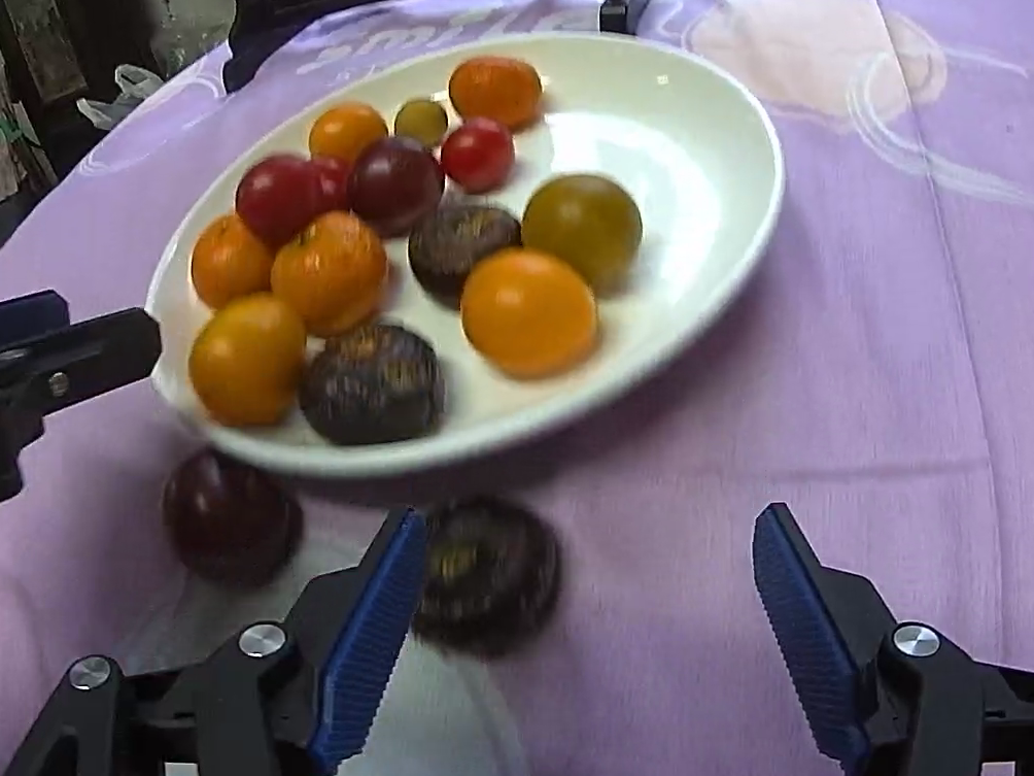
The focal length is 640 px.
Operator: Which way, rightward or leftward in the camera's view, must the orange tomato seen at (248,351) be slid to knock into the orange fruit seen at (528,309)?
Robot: Rightward.
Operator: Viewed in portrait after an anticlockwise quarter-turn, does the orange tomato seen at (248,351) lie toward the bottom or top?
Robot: Bottom.
